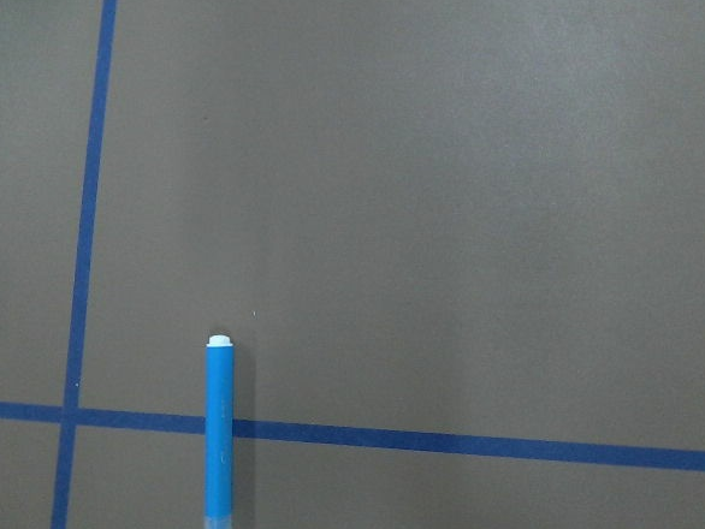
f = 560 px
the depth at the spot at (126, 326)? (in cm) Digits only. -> 33.7
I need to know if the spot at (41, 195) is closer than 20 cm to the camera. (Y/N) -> N
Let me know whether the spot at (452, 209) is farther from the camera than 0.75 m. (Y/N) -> N
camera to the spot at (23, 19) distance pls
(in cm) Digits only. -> 37.8
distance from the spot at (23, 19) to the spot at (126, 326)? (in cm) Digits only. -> 22.7
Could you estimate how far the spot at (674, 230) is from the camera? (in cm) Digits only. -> 29.6
